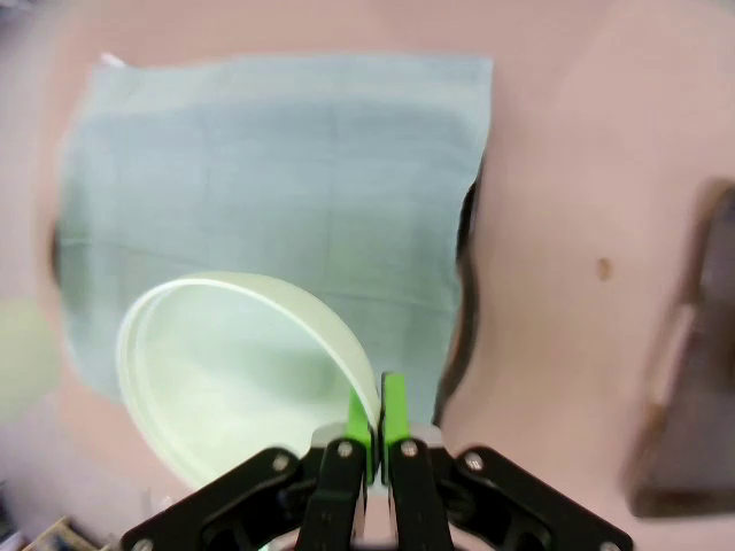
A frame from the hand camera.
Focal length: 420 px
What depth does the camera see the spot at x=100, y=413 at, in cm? about 43.3 centimeters
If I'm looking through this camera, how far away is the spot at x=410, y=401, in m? about 0.304 meters
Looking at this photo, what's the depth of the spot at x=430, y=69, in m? about 0.263 meters
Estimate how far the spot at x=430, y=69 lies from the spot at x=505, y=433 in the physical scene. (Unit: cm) about 28.2 centimeters
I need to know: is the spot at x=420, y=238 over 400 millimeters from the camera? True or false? false
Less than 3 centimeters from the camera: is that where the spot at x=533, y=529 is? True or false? false
